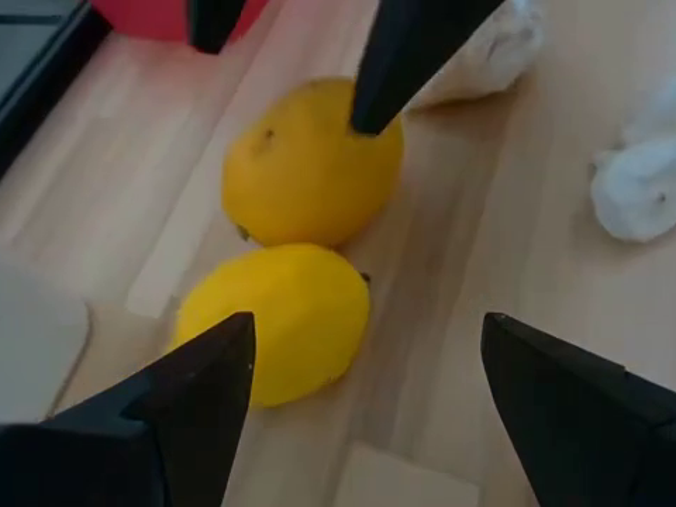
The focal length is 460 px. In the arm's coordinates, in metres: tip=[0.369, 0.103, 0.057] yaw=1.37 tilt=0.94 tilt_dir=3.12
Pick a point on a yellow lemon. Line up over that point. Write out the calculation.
Yellow lemon: pixel (295, 283)
Where the gripper would land: (405, 401)
Error right in the picture ≈ -0.027 m
Error up in the picture ≈ 0.027 m
Picture right, in the arm's axes = (cos(yaw), sin(yaw)) = (cos(1.37), sin(1.37)) = (0.199, 0.980)
Picture up, in the arm's axes = (-sin(yaw), cos(yaw)) = (-0.980, 0.199)
Move = error right × picture right + error up × picture up = -0.027 × (0.199, 0.980) + 0.027 × (-0.980, 0.199) = (-0.032, -0.021) m
Goal = tip + move = (0.369, 0.103) + (-0.032, -0.021) = (0.337, 0.082) m
Distance to move = √((-0.032)² + (-0.021)²) = 0.038 m
Already lined up (within 0.02 m)? 0.038 ≥ 0.02, so no
